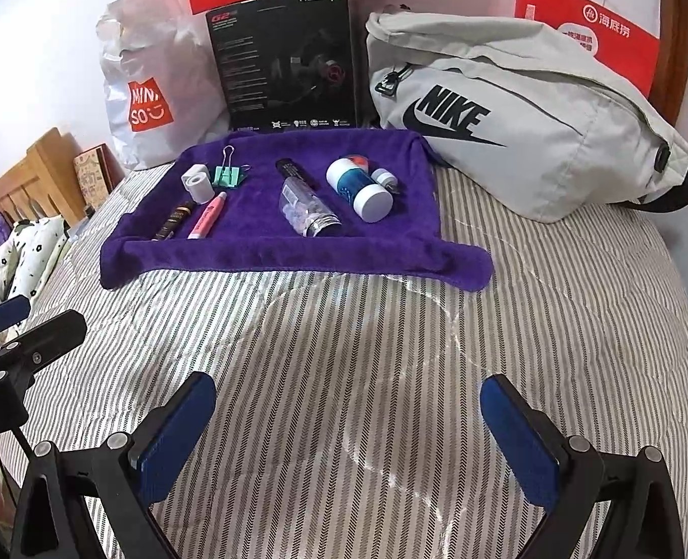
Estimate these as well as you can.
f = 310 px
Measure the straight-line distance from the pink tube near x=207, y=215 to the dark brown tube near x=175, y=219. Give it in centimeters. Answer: 4.9 centimeters
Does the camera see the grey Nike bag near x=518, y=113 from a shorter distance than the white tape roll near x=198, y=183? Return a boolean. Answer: True
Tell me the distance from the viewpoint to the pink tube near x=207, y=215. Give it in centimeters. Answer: 31.6 centimeters
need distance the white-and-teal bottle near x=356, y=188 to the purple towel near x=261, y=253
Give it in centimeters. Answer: 10.7 centimeters
